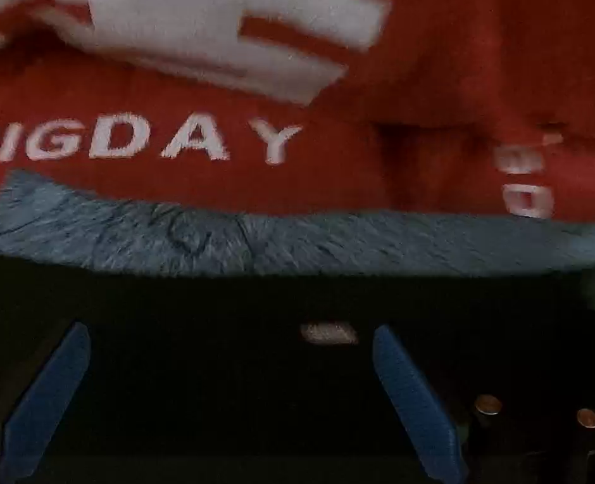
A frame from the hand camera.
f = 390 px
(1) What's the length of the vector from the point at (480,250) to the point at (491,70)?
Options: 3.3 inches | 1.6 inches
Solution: 3.3 inches
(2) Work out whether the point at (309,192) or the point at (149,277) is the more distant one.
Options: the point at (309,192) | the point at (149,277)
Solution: the point at (309,192)
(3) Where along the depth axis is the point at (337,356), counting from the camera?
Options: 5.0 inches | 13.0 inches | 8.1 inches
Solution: 5.0 inches
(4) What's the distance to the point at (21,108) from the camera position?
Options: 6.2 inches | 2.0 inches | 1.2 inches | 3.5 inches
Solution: 6.2 inches
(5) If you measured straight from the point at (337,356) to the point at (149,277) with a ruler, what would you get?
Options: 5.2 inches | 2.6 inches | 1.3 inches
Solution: 2.6 inches
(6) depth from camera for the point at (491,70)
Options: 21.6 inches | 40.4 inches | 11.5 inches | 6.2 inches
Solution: 6.2 inches
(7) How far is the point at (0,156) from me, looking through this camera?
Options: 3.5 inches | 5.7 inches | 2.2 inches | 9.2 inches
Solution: 5.7 inches
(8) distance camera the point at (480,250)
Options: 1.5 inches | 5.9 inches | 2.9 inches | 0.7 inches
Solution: 5.9 inches
